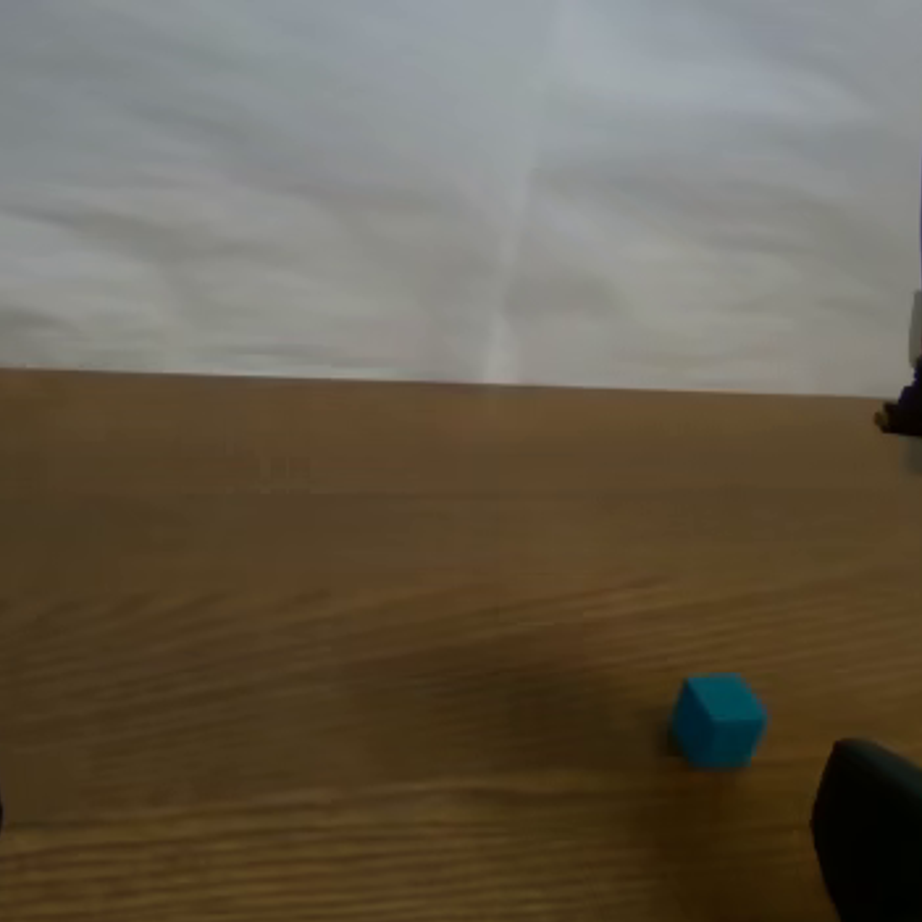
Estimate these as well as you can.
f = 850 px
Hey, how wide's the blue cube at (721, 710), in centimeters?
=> In reality, the blue cube at (721, 710) is 3.7 centimeters wide.
